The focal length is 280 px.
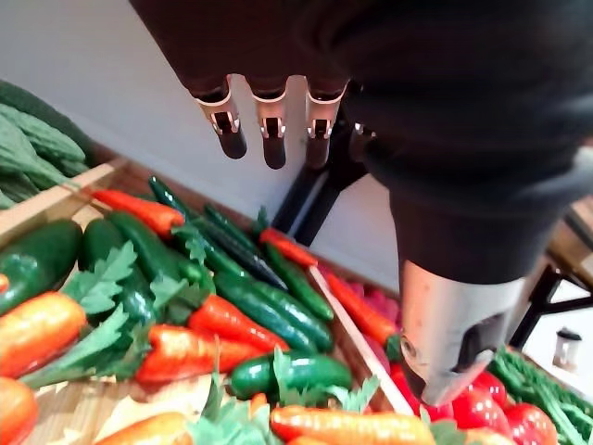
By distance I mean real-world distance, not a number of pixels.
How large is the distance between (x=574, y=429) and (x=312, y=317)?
463 mm

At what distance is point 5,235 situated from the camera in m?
0.21

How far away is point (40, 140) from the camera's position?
350 mm

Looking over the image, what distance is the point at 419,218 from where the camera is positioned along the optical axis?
0.07m

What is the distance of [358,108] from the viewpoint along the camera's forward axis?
0.07m

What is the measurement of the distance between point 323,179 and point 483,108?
0.61m

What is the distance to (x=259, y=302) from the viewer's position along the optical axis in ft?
1.20

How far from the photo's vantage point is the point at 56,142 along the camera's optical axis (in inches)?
14.42

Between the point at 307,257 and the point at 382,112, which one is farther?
the point at 307,257

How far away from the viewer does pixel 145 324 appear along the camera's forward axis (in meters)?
0.23

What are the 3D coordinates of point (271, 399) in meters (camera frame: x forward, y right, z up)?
(0.255, -0.030, -0.154)

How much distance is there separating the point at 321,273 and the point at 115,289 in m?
0.36

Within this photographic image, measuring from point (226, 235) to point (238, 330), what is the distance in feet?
0.64

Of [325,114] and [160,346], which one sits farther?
[160,346]

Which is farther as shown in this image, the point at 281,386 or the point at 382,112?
the point at 281,386

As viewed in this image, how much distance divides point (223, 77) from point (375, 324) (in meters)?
0.40

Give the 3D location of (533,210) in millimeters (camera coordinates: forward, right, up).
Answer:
(56, 46, 4)

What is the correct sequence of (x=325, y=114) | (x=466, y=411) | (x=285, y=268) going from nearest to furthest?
(x=325, y=114), (x=466, y=411), (x=285, y=268)

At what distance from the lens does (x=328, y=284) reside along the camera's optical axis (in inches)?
19.76

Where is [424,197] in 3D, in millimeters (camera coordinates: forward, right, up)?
(62, 27, 7)

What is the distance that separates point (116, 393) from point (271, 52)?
0.25 metres

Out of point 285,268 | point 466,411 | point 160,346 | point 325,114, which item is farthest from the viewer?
point 285,268

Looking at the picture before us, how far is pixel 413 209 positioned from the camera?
6.8 cm
